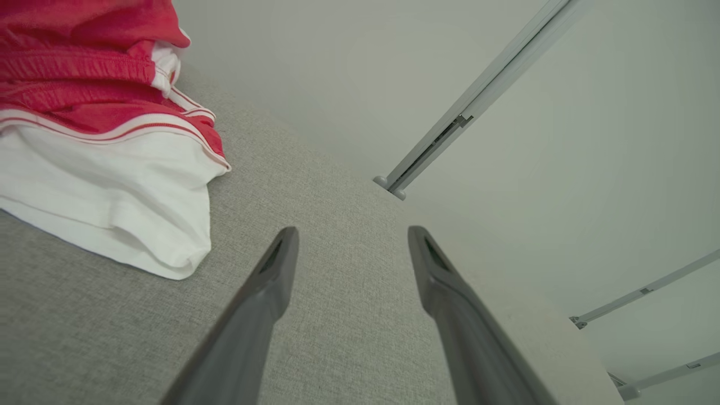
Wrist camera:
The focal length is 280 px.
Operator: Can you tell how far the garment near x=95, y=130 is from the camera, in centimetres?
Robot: 17.8cm
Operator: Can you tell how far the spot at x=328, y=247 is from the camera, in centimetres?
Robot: 25.6cm
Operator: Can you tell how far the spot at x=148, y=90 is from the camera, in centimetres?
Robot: 21.1cm
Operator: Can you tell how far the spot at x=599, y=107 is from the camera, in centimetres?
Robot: 63.2cm
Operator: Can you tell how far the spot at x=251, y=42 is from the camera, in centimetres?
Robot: 61.3cm
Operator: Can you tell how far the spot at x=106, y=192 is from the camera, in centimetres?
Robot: 15.8cm
